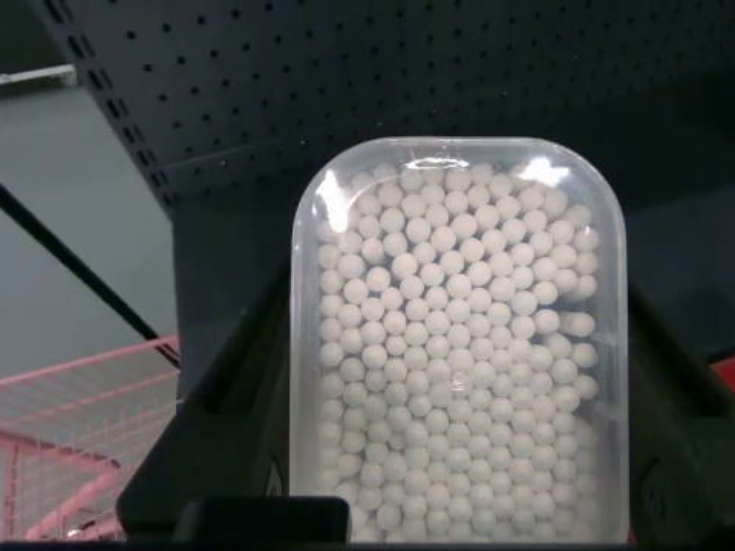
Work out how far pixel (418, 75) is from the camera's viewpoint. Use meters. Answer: 0.457 m from the camera.
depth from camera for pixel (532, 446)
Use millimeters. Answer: Its depth is about 100 mm.
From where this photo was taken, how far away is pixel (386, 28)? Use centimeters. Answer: The depth is 41.9 cm.
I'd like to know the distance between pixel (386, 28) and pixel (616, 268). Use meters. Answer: Looks like 0.378 m.
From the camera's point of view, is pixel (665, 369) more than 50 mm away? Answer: yes
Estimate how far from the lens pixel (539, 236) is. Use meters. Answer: 0.103 m from the camera.
